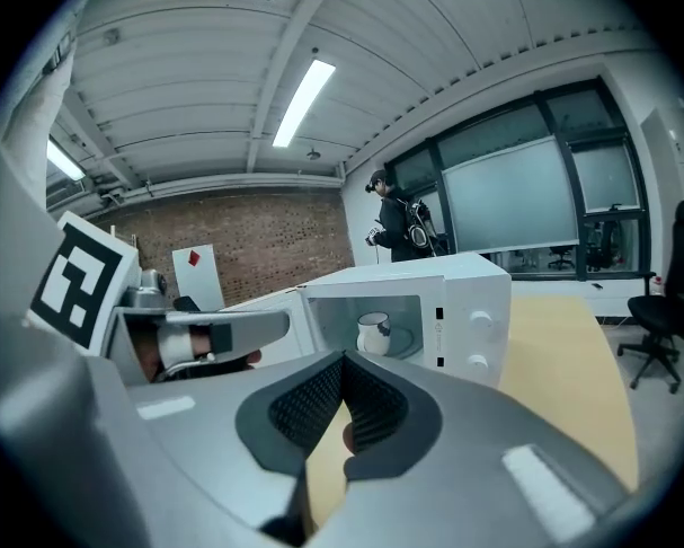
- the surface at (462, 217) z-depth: 1.965 metres.
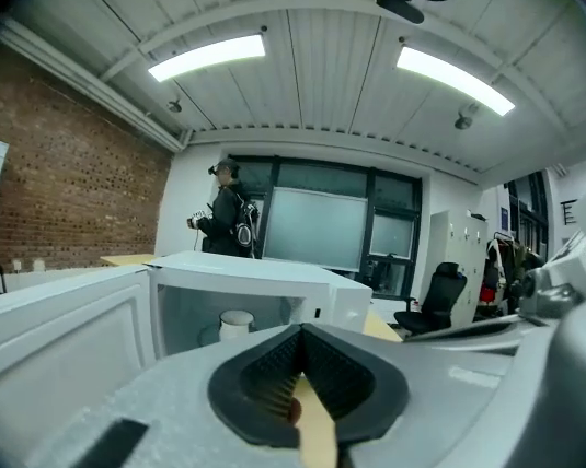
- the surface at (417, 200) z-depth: 2.574 metres.
